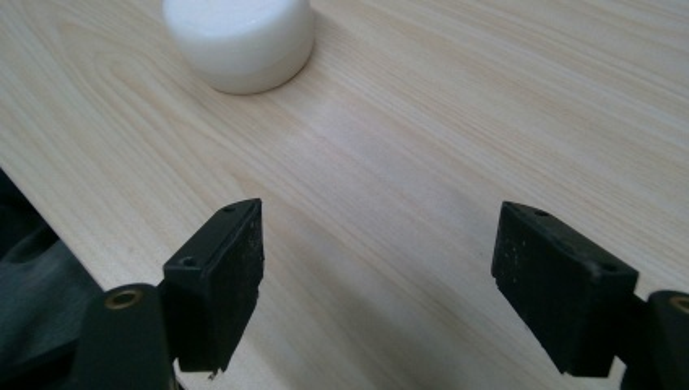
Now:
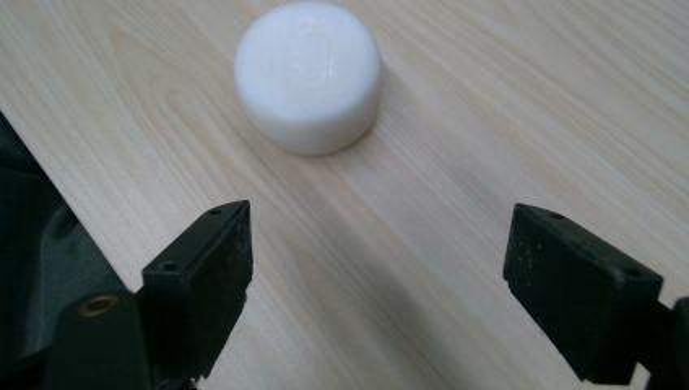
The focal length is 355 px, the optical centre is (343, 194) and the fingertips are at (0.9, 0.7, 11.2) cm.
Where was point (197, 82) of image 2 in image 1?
[140, 51]
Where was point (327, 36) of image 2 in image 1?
out of view
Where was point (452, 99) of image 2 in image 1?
[388, 31]
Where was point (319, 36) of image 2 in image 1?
out of view
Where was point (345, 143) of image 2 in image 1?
[284, 78]
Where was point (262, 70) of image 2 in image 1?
[186, 1]
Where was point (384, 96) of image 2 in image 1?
[319, 36]
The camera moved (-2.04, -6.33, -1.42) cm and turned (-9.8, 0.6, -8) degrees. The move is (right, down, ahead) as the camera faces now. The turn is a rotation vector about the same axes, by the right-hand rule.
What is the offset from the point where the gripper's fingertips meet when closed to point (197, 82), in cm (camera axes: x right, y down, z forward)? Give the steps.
In image 1: (140, 51)
Lens distortion: small
Corrected for the turn = (140, 51) rotated by (9.8, -0.6, 8) degrees = (143, -58)
Parallax in y = -58 - 82 = -140 px
Pixels from centre = -58 - 194 = -252 px
Depth = (focal length * move down - pixels from centre * move ahead) / parallax = (355 * (-6.33) - (-252) * (-1.42)) / (-140) = (-2247.15 - 357.84) / (-140) = -2604.99 / (-140) = 18.6 cm
Right of the camera = (x - centre x) * depth / focal length = (197 - 343) * 18.6 / 355 = -7.6 cm
Down from the camera = (y - centre y) * depth / focal length = (82 - 194) * 18.6 / 355 = -5.9 cm
Offset = (right, down, depth) - fingertips = (-7.6, -5.9, 18.6) - (0.9, 0.7, 11.2) = (-8.5, -6.6, 7.4) cm
Would closing now pinch that exact spot? no
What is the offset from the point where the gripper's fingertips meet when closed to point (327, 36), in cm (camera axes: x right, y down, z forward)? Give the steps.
In image 1: out of view, so can't triangulate
Depth ~ 15.1 cm
Right of the camera = (x - centre x) * depth / focal length = (327 - 343) * 15.1 / 355 = -0.7 cm
Down from the camera = (y - centre y) * depth / focal length = (36 - 194) * 15.1 / 355 = -6.7 cm
Offset = (right, down, depth) - fingertips = (-0.7, -6.7, 15.1) - (0.9, 0.7, 11.2) = (-1.6, -7.4, 3.9) cm
Would closing now pinch that exact spot? no
